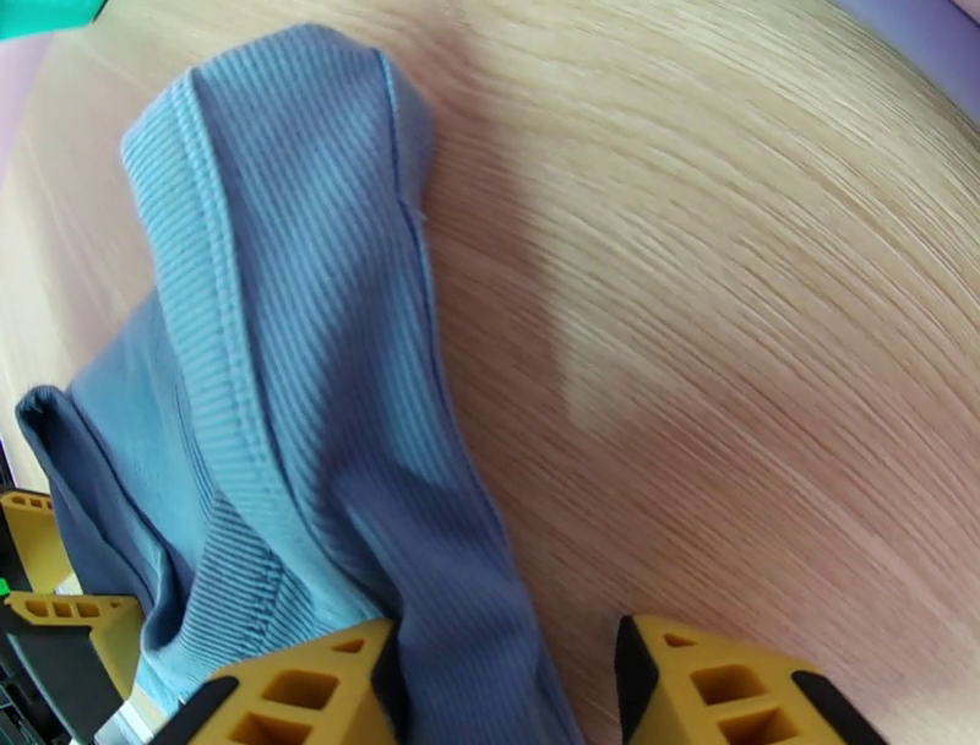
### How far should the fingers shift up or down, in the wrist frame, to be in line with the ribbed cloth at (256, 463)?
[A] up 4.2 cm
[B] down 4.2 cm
[A] up 4.2 cm

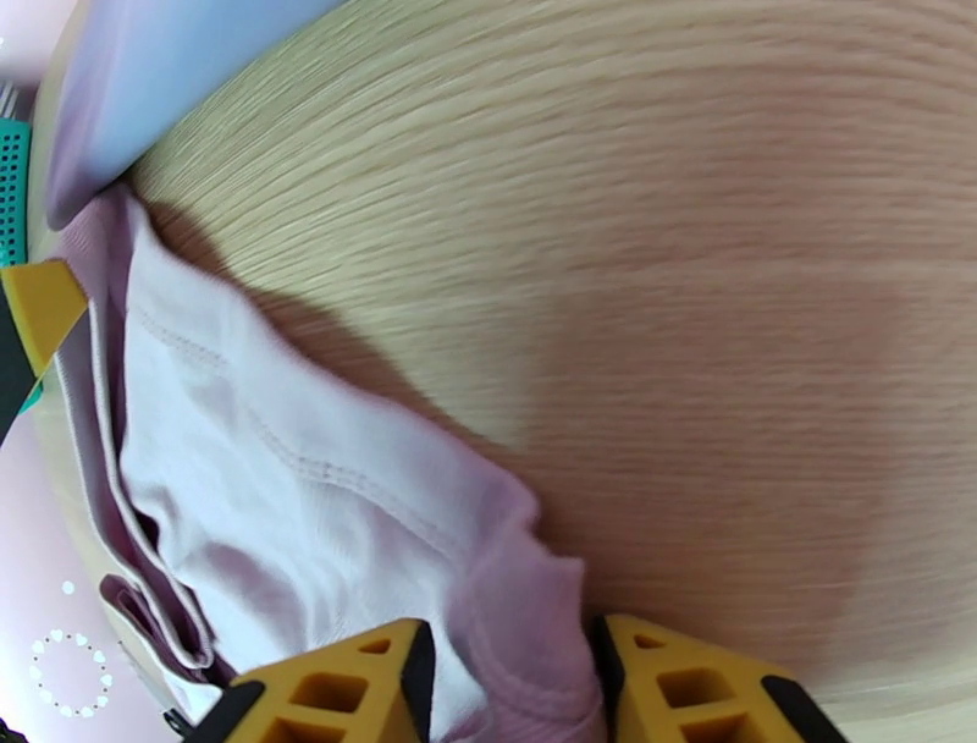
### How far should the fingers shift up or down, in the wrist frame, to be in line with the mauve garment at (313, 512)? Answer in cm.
Up 0.5 cm

